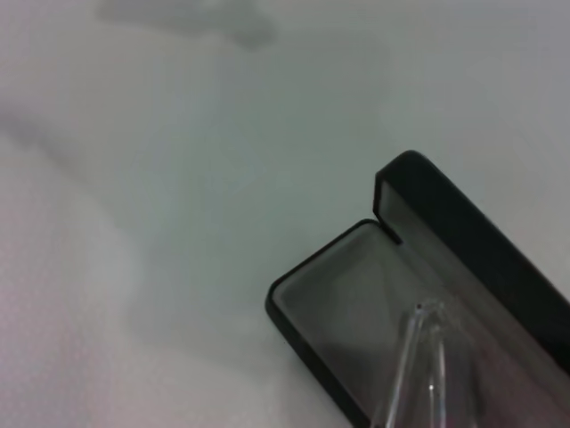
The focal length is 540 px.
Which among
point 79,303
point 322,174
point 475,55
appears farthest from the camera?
point 475,55

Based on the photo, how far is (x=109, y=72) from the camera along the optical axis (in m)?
0.258

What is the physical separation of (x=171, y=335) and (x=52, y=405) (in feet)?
0.151

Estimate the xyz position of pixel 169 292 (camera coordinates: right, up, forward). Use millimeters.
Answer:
(-49, -31, 216)

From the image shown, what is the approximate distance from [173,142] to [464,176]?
0.152 metres

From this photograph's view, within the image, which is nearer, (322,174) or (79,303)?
(79,303)

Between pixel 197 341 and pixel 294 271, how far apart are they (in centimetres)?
4.8

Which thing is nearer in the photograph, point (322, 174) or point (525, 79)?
point (322, 174)

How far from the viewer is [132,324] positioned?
8.17 inches

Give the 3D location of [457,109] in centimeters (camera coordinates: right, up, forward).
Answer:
(9.4, 6.0, 30.7)

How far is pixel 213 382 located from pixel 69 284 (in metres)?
0.066

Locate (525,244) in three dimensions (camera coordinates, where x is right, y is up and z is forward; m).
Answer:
(0.119, -0.015, 0.277)

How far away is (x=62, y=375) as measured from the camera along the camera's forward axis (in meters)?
0.193

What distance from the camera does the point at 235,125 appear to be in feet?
0.857

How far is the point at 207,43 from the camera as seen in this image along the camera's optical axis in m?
0.281

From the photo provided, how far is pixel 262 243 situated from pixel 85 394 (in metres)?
0.090

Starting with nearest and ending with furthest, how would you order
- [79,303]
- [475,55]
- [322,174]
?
[79,303], [322,174], [475,55]

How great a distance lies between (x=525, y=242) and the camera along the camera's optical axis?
0.278 m

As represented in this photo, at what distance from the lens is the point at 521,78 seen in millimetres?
337

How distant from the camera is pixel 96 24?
271 millimetres

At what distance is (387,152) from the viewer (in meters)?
0.278

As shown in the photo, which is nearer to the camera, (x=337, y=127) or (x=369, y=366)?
(x=369, y=366)

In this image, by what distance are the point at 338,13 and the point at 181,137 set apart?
13.0 centimetres
